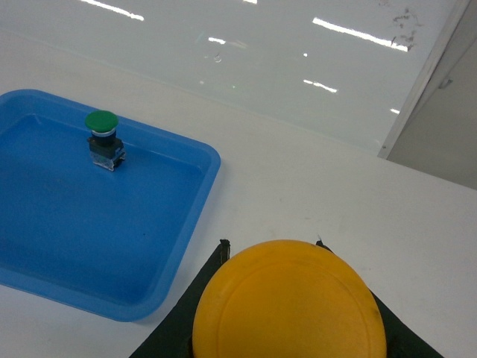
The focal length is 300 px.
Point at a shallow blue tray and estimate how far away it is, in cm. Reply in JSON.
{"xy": [95, 238], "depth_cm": 33.9}
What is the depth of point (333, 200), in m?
0.466
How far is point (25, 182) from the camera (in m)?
0.368
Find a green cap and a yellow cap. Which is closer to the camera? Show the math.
Green cap: pixel (100, 121), depth: about 35.7 cm
Yellow cap: pixel (285, 298), depth: about 6.4 cm
Comparison: 6.4 < 35.7
Closer to the camera: yellow cap
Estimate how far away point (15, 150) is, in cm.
39.6
